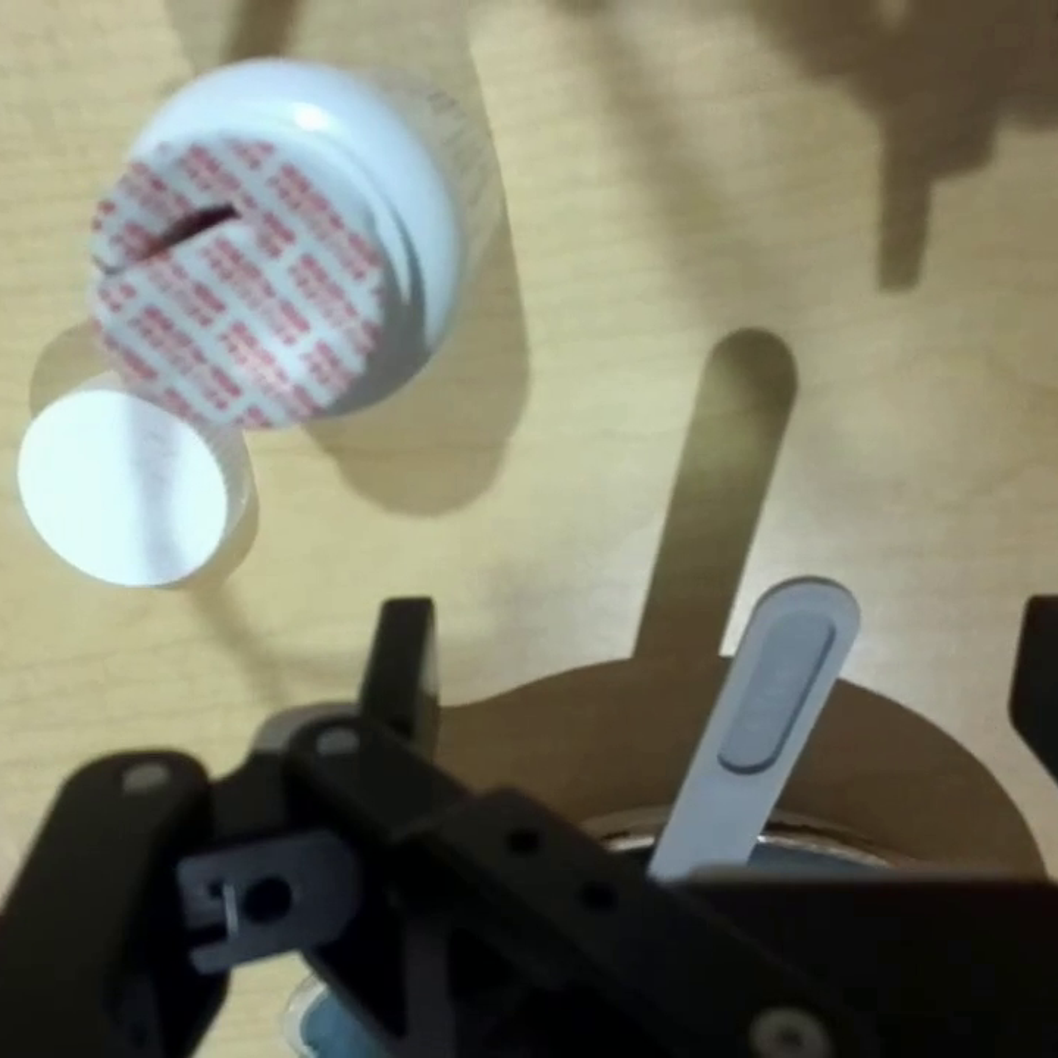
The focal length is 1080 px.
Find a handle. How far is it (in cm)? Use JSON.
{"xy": [766, 704], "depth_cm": 19.8}
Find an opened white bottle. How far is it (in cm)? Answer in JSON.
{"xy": [275, 265], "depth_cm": 13.1}
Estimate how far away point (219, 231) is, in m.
0.130
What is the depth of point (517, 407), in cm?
22.7
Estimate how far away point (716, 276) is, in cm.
21.3
